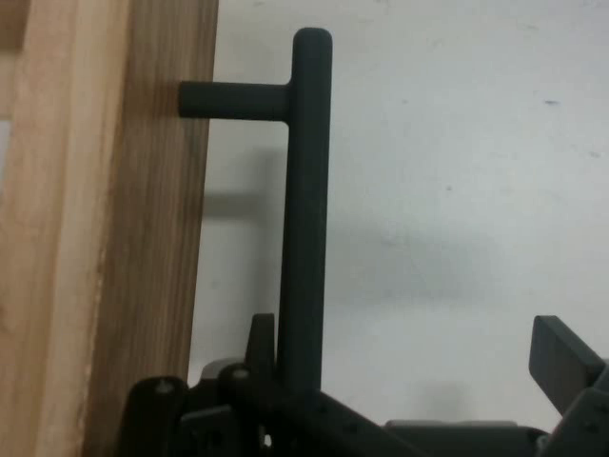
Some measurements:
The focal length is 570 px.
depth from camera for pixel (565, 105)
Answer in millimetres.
276 mm.
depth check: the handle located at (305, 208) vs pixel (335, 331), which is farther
Pixel (335, 331).
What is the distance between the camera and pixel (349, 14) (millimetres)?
290 mm.
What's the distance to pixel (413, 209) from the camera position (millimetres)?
267 mm.
